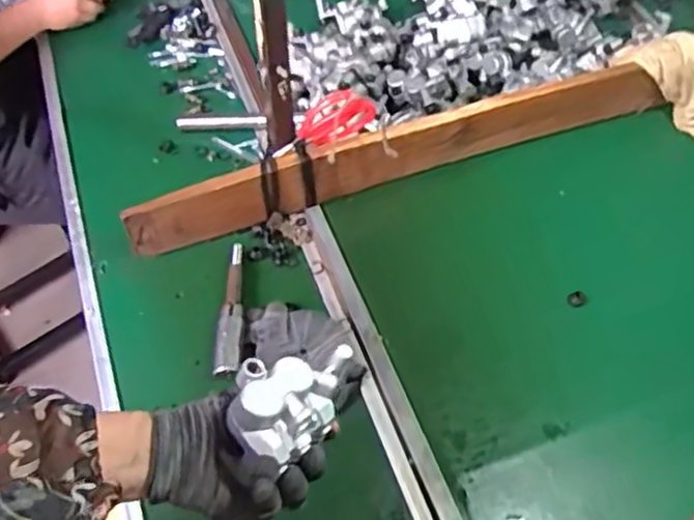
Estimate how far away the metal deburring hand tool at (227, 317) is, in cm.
80.8
